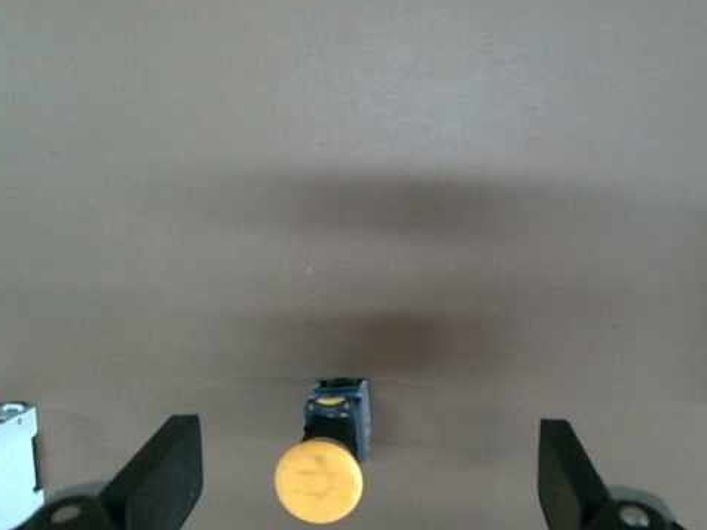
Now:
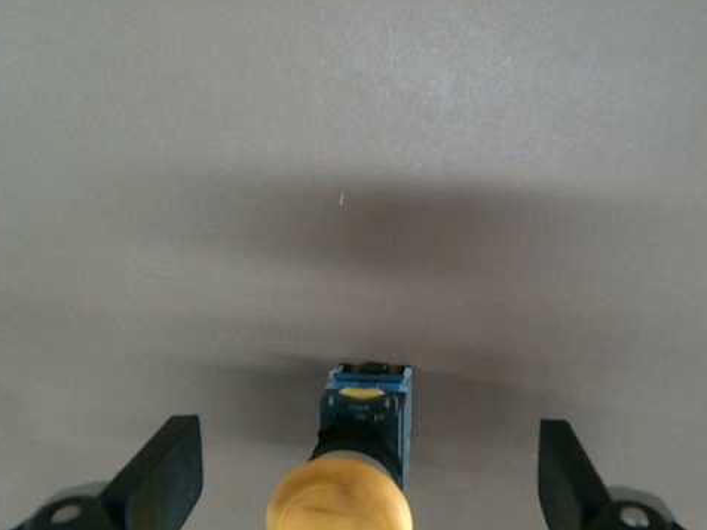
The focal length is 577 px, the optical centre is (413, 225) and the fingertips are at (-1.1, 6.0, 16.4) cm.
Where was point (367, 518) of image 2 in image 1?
[334, 475]
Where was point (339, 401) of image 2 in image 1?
[316, 407]
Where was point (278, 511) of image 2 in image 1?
[281, 475]
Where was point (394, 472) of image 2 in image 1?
[352, 448]
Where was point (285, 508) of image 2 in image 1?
[285, 473]
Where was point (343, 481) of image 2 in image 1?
[318, 455]
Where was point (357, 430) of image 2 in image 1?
[329, 424]
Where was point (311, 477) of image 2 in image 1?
[298, 453]
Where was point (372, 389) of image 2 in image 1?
[338, 397]
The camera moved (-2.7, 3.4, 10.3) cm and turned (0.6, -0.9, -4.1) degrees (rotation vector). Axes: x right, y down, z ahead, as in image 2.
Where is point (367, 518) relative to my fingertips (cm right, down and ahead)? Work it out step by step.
In image 1: (334, 475)
Lens distortion: small
Without the rotation = (334, 475) rotated by (-0.6, 0.9, 4.1) degrees = (325, 476)
Disparity in x = 325 − 367 = -42 px
Pixels from centre = 325 − 413 = -88 px
Depth = (focal length × move right − pixels from centre × move ahead) / disparity = (577 × (-2.7) − (-88) × 10.3) / (-42) = (-1557.9 − (-906.4)) / (-42) = -651.5 / (-42) = 15.5 cm
Right of the camera = (x − centre x) × depth / focal length = (367 − 413) × 15.5 / 577 = -1.2 cm
Down from the camera = (y − centre y) × depth / focal length = (518 − 225) × 15.5 / 577 = 7.9 cm
Offset = (right, down, depth) − fingertips = (-1.2, 7.9, 15.5) − (-1.1, 6.0, 16.4) = (-0.1, 1.9, -0.9) cm
Between the fingers? no
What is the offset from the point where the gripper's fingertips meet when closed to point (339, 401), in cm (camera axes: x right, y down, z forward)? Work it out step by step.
In image 1: (316, 407)
Lens distortion: small
Without the rotation = (316, 407) rotated by (-0.6, 0.9, 4.1) degrees = (312, 406)
Disparity in x = 312 − 339 = -27 px
Pixels from centre = 312 − 413 = -101 px
Depth = (focal length × move right − pixels from centre × move ahead) / disparity = (577 × (-2.7) − (-101) × 10.3) / (-27) = (-1557.9 − (-1040.3)) / (-27) = -517.6 / (-27) = 19.2 cm
Right of the camera = (x − centre x) × depth / focal length = (339 − 413) × 19.2 / 577 = -2.5 cm
Down from the camera = (y − centre y) × depth / focal length = (401 − 225) × 19.2 / 577 = 5.9 cm
Offset = (right, down, depth) − fingertips = (-2.5, 5.9, 19.2) − (-1.1, 6.0, 16.4) = (-1.4, -0.1, 2.8) cm
Between the fingers? no
